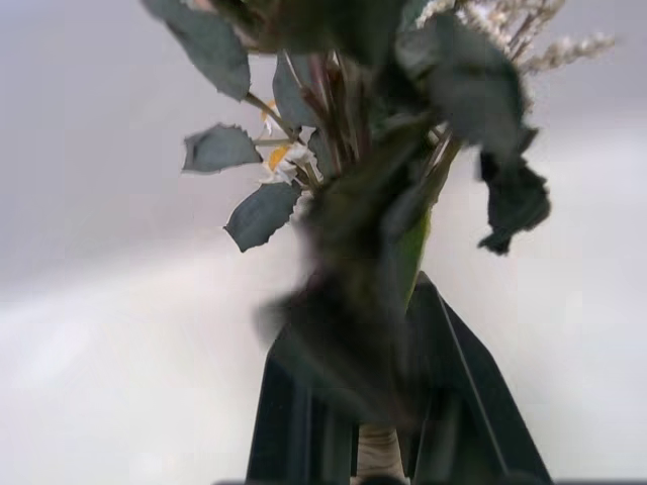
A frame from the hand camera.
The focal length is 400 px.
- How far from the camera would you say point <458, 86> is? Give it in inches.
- 2.8 in from the camera.
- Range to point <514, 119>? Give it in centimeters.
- Point <514, 119> sits about 7.0 cm away.
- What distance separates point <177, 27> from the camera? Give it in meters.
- The camera is 0.093 m from point <177, 27>.
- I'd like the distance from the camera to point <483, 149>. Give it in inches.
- It's about 2.9 in away.
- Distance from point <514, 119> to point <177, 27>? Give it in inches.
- I get 3.1 in.
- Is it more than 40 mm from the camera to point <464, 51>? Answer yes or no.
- yes
